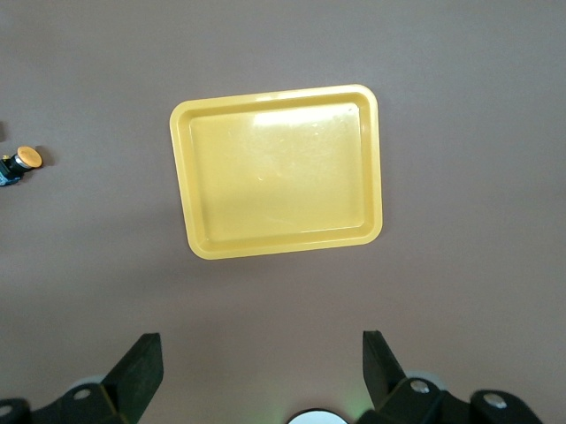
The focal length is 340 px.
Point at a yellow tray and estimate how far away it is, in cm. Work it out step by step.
Pixel: (279, 168)
Opposite edges: (179, 182), (379, 162)
Size in the image = sqrt((379 - 179)^2 + (182 - 162)^2) = 201 px
Actual size: about 33.4 cm
Distance = focal length * actual size / size in the image = 340 * 33.4 / 201 = 56.5 cm
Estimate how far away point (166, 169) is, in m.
0.583
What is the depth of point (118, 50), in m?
0.544
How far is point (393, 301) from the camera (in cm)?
63.6
